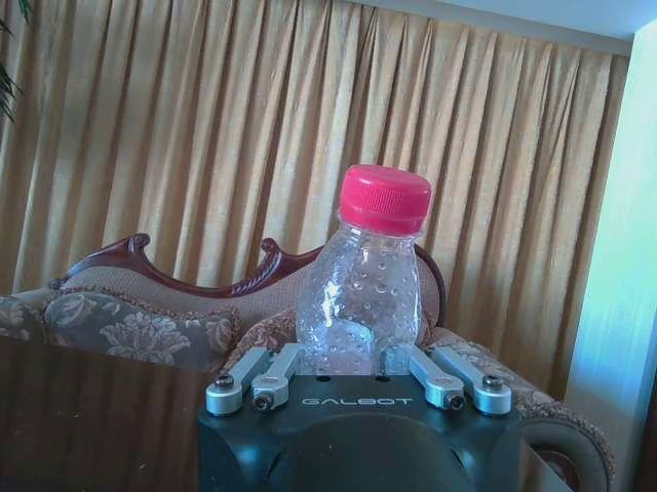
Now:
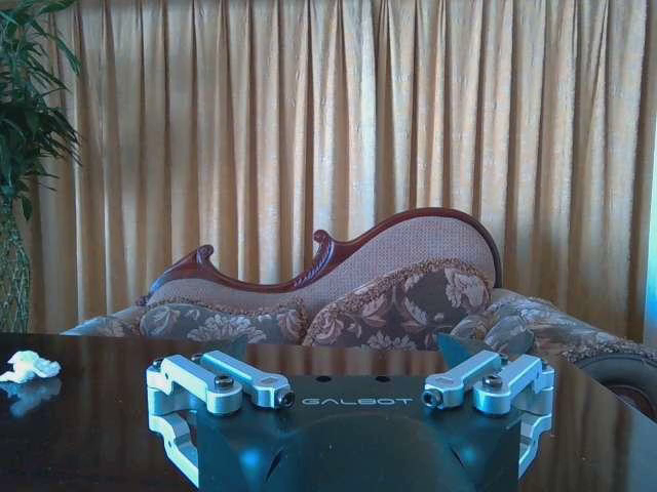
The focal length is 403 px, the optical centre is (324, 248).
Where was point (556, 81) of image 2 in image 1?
[522, 134]
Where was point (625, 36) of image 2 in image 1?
[586, 106]
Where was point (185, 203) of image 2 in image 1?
[128, 184]
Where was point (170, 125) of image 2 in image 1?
[127, 98]
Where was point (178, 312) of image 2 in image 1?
[94, 303]
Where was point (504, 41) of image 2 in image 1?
[480, 86]
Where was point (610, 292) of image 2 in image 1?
[540, 346]
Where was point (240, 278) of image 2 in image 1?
[175, 276]
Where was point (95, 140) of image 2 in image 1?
[36, 97]
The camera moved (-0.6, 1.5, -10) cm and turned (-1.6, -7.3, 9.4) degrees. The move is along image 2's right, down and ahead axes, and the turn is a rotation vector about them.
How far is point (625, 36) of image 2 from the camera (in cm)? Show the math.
Match in image 1: (586, 106)
Lens distortion: small
With the camera's turn undone = (586, 106) rotated by (1.6, 7.3, -9.4) degrees = (638, 29)
Shift in x = 638 - 625 = 13 px
Pixels from centre = 638 - 324 = 314 px
Depth = (focal length * move right - pixels from centre * move ahead) / shift = (403 * (-0.6) - 314 * (-10)) / 13 = (-241.8 - (-3140)) / 13 = 2898.2 / 13 = 222.9 cm
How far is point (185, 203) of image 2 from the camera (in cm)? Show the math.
Match in image 1: (128, 184)
Lens distortion: small
With the camera's turn undone = (128, 184) rotated by (1.6, 7.3, -9.4) degrees = (179, 203)
Shift in x = 179 - 185 = -6 px, too small to triangulate
Depth ~ 248.9 cm
